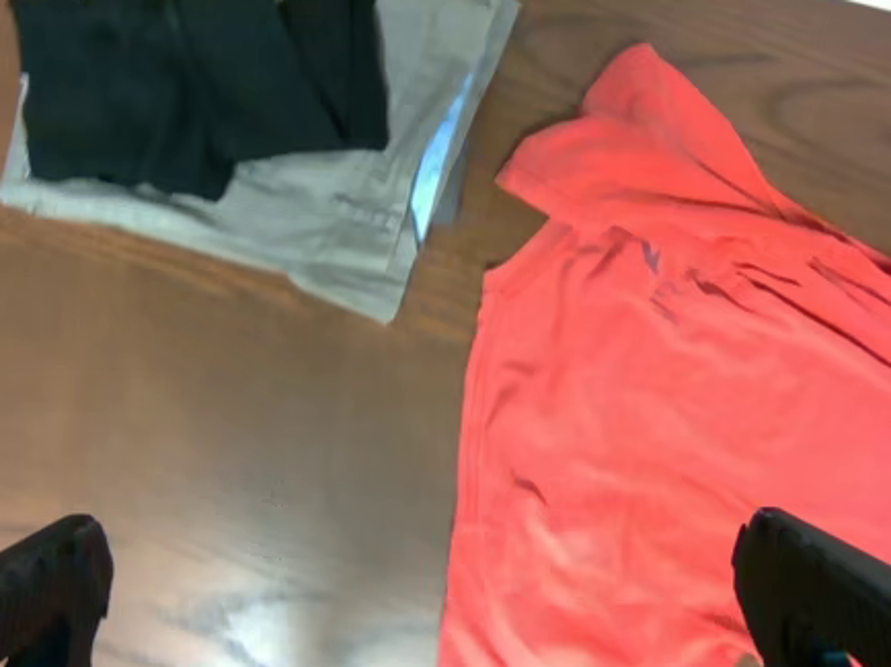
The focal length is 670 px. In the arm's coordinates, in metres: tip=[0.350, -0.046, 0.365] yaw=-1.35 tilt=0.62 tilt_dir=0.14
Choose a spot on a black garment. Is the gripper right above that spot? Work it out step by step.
Black garment: pixel (198, 76)
Spot straight below the gripper: (393, 443)
Error right in the picture ≈ -0.121 m
Error up in the picture ≈ 0.216 m
Picture right, in the arm's axes = (cos(yaw), sin(yaw)) = (cos(-1.35), sin(-1.35)) = (0.219, -0.976)
Picture up, in the arm's axes = (-sin(yaw), cos(yaw)) = (0.976, 0.219)
Move = error right * picture right + error up * picture up = -0.121 * (0.219, -0.976) + 0.216 * (0.976, 0.219) = (0.184, 0.165) m
Target = tip + move = (0.350, -0.046) + (0.184, 0.165) = (0.534, 0.119) m
Distance to move = sqrt(0.184^2 + 0.165^2) = 0.247 m
Lined up (within 0.02 m)? 0.247 >= 0.02, so no
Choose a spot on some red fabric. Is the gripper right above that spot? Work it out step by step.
Red fabric: pixel (721, 370)
Spot straight below the gripper: (393, 443)
Error right in the picture ≈ 0.238 m
Error up in the picture ≈ 0.054 m
Picture right, in the arm's axes = (cos(yaw), sin(yaw)) = (cos(-1.35), sin(-1.35)) = (0.219, -0.976)
Picture up, in the arm's axes = (-sin(yaw), cos(yaw)) = (0.976, 0.219)
Move = error right * picture right + error up * picture up = 0.238 * (0.219, -0.976) + 0.054 * (0.976, 0.219) = (0.105, -0.220) m
Target = tip + move = (0.350, -0.046) + (0.105, -0.220) = (0.455, -0.266) m
Distance to move = sqrt(0.105^2 + (-0.220)^2) = 0.244 m
Lined up (within 0.02 m)? 0.244 >= 0.02, so no
